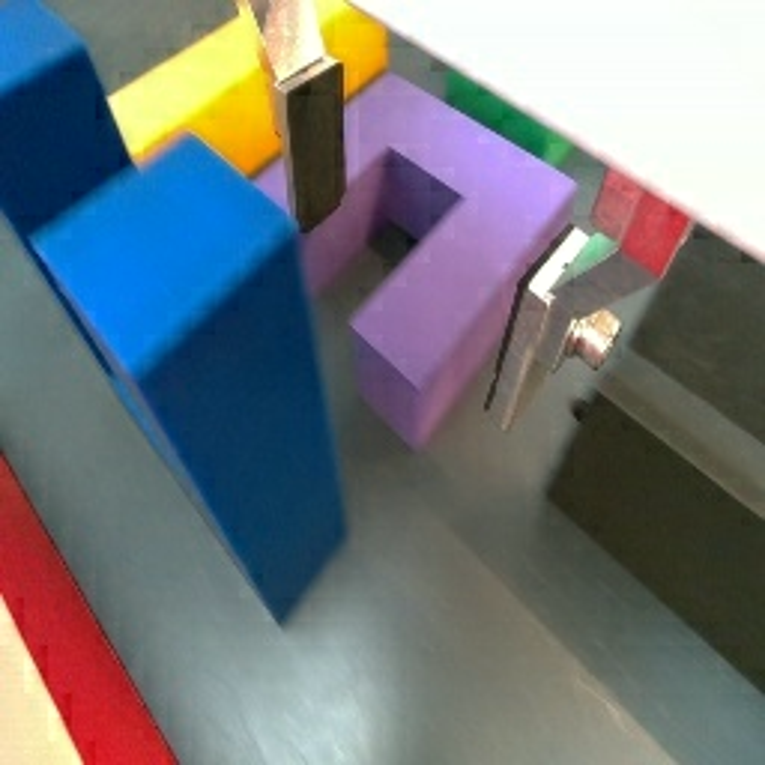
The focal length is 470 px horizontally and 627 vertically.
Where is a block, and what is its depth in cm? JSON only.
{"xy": [183, 276], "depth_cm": 6.9}
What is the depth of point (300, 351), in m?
0.090
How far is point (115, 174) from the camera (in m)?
0.119
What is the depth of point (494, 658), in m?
0.138
